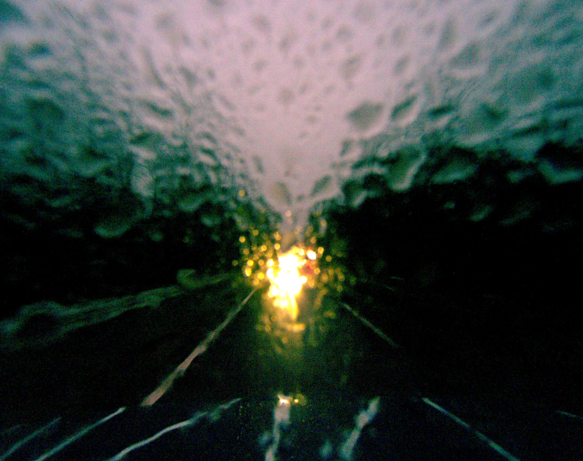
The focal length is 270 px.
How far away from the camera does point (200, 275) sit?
2761cm

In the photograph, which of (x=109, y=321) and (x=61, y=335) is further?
(x=109, y=321)

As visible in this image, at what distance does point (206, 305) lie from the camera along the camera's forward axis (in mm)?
10367

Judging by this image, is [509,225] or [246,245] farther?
[246,245]

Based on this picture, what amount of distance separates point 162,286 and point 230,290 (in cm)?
579

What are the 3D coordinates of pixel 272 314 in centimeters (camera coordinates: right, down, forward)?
(-58, 247, 783)

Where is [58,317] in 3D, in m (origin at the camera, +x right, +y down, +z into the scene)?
(-7.55, 2.79, 8.44)

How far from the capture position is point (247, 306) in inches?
366

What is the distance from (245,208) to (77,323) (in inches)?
1959

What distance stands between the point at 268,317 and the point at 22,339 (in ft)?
19.2

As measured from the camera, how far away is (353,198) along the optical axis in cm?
6259

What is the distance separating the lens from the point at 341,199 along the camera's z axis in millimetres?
63496

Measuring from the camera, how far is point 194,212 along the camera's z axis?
32.6m

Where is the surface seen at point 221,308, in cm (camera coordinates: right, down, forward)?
(-250, 275, 942)

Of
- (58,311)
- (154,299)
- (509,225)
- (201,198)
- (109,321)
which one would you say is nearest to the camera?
(109,321)

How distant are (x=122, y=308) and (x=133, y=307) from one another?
1.33ft

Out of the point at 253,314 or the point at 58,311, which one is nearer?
the point at 253,314

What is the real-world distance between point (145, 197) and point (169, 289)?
21.1 m

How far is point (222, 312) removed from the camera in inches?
341

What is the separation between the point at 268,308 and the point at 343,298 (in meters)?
3.40

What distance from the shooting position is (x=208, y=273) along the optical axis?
1149 inches

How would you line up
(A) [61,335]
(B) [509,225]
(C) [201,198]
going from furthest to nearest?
(C) [201,198], (B) [509,225], (A) [61,335]

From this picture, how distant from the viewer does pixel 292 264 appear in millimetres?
37878
